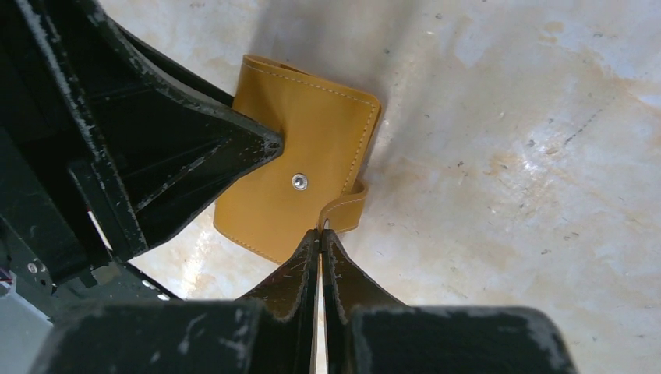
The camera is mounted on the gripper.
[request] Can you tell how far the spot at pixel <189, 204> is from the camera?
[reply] 0.139m
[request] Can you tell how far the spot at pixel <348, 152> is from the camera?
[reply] 0.162m
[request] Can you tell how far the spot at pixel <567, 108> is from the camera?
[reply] 0.143m
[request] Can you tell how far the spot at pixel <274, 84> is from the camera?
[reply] 0.158m
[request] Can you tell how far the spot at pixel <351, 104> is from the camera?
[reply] 0.155m
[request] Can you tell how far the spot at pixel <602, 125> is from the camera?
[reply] 0.141m
